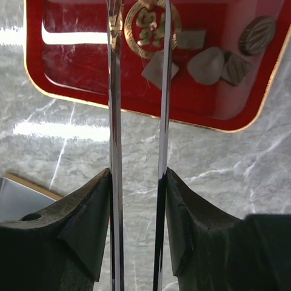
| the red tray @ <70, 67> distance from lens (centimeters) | 25.1 |
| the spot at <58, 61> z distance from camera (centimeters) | 25.0 |
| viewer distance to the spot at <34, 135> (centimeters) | 29.0 |
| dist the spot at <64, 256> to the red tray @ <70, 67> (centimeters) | 22.6 |
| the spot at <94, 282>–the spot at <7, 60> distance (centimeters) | 25.4 |
